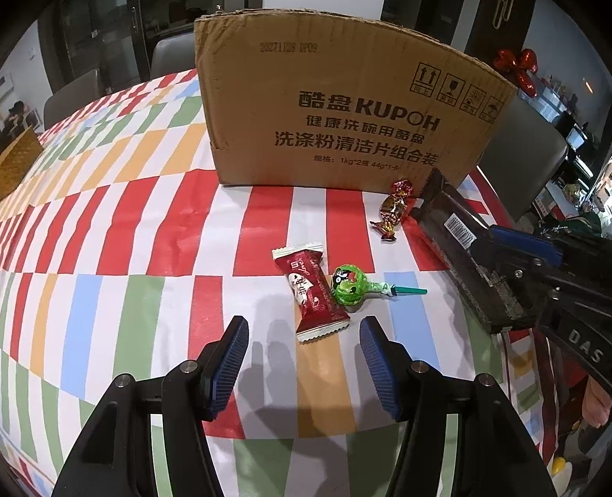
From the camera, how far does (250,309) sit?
0.501ft

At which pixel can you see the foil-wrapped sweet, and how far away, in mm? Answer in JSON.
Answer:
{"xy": [393, 209], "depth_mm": 196}

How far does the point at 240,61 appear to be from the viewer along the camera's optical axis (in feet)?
0.352

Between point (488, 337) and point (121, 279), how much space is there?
0.313 metres

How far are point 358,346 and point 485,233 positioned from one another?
0.110 m

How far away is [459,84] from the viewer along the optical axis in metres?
0.108

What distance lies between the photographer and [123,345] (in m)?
0.126

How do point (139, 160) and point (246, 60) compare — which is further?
point (139, 160)

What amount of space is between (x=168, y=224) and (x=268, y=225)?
0.089m

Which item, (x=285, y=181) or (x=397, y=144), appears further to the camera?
(x=285, y=181)

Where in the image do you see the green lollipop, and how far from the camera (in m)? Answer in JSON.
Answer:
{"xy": [350, 285], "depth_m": 0.144}

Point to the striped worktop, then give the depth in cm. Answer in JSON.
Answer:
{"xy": [112, 237], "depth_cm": 17.1}

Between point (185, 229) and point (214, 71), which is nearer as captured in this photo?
point (214, 71)

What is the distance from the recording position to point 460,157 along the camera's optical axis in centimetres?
16.6

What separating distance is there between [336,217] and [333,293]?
0.074 metres

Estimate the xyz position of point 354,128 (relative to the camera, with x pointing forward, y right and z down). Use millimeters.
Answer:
(154, 35, -86)

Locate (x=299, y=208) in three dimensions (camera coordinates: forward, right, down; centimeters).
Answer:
(20.0, -0.5, -3.4)

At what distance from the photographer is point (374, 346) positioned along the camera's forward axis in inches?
3.60

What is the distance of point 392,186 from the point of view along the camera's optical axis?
0.679 ft

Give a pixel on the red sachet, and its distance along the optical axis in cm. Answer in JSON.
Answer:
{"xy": [313, 291], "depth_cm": 14.4}

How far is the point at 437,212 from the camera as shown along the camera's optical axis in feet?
0.467
